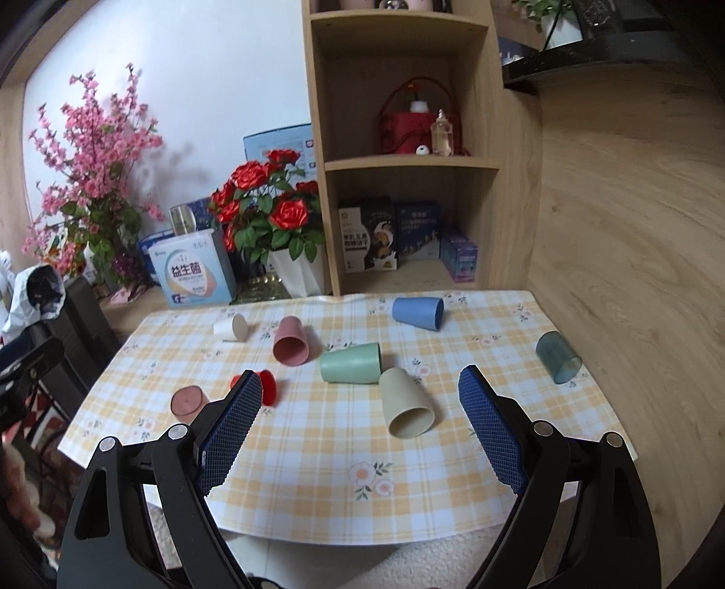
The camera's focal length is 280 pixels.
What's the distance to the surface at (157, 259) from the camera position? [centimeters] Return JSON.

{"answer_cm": 74.9}

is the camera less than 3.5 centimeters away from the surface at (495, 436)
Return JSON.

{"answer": false}

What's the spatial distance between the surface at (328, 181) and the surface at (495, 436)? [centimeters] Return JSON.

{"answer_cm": 65.4}

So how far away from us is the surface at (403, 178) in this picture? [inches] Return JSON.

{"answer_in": 35.1}

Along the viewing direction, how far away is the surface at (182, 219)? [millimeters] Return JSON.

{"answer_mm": 796}

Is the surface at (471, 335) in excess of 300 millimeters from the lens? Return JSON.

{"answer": true}

